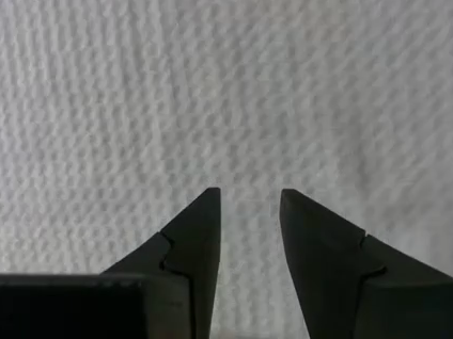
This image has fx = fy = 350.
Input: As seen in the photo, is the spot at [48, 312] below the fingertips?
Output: yes
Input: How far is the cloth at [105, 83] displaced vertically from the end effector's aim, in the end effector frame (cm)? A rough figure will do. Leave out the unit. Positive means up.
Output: 3
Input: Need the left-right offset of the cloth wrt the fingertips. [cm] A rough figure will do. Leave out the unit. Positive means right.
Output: -6
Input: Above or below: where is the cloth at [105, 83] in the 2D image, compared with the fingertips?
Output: above
